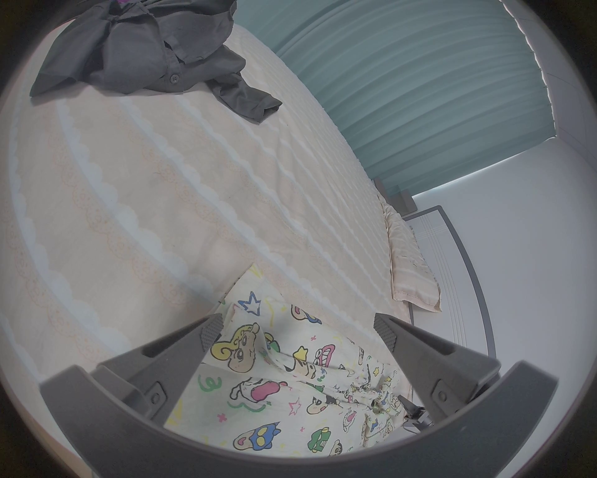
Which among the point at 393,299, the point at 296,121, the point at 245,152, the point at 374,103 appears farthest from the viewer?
the point at 374,103

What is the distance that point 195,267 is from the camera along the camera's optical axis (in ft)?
0.42

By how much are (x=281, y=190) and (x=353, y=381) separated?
0.36 m

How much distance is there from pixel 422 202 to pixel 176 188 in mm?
1778

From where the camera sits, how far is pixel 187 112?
156 mm

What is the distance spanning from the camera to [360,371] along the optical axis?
25.0 cm

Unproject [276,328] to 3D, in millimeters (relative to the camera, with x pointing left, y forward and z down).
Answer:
(22, 157, 94)

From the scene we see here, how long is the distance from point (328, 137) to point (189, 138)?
0.63 metres

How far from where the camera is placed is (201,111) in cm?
17.5

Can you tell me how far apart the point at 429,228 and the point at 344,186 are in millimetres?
1033

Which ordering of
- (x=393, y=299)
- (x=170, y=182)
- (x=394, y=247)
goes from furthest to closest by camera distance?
(x=394, y=247) > (x=393, y=299) > (x=170, y=182)

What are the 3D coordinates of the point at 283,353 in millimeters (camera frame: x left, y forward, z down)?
(14, 150, 121)

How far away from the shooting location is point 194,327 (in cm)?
6.6

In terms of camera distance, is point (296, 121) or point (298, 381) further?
point (296, 121)

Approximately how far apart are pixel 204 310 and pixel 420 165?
180.1 centimetres

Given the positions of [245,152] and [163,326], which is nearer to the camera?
[163,326]

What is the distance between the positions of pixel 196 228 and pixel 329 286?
8.70 inches

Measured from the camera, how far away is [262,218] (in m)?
0.21

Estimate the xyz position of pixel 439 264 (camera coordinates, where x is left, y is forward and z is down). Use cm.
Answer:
(-93.2, 83.7, 16.0)

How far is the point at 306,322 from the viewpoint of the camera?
18.7cm

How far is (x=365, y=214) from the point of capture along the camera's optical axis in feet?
1.99

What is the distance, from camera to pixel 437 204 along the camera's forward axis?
1.14 m

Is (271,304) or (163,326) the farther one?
(271,304)
